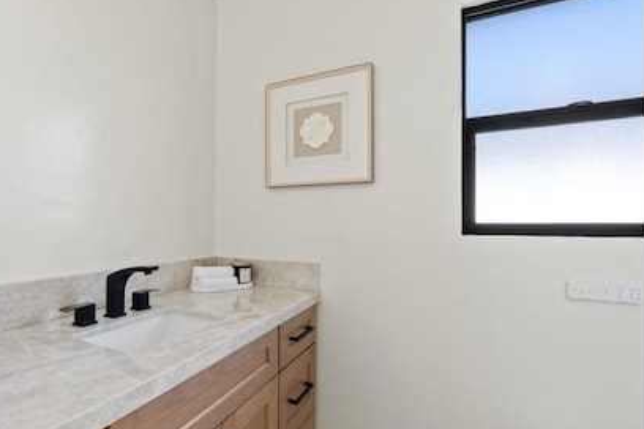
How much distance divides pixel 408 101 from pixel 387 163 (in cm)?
26

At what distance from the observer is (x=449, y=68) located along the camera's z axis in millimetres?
1537

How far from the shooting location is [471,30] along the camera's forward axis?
1.61 meters

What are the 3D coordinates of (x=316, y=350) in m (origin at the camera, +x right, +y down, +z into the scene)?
(-0.05, 0.65, 1.67)

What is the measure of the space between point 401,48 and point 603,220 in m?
0.98

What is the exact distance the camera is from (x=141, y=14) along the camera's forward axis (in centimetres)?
142

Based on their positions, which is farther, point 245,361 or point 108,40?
point 108,40

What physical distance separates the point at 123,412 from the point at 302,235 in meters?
1.19

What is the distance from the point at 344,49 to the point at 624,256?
129 cm

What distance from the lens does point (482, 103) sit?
1578 mm

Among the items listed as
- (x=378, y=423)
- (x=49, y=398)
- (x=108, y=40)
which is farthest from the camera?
(x=378, y=423)

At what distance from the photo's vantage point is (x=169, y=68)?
5.15 ft

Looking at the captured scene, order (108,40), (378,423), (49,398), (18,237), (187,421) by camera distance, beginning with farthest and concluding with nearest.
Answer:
(378,423)
(108,40)
(18,237)
(187,421)
(49,398)

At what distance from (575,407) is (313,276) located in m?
1.03

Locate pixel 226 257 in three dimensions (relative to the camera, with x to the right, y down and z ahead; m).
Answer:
(-0.54, 0.24, 1.85)

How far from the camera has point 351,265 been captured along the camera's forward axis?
64.5 inches

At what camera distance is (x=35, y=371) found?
64 centimetres

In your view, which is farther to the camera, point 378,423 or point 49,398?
point 378,423

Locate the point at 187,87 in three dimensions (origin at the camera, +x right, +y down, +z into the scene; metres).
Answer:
(-0.69, -0.63, 1.68)

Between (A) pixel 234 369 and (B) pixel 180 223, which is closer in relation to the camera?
(A) pixel 234 369

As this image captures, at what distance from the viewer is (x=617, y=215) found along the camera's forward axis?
4.57 ft

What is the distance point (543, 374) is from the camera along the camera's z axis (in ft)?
4.59

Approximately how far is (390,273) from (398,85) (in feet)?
2.62
